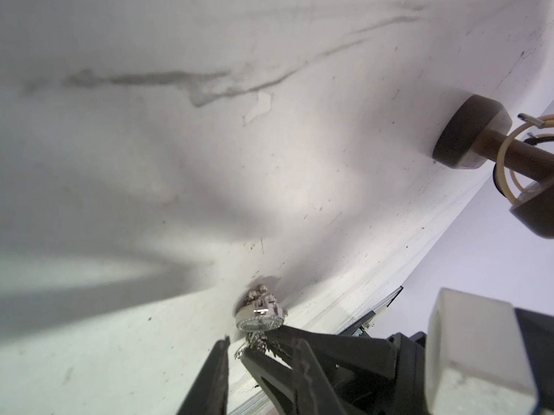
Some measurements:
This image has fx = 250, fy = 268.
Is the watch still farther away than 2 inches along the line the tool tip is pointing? no
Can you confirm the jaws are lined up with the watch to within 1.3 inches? yes
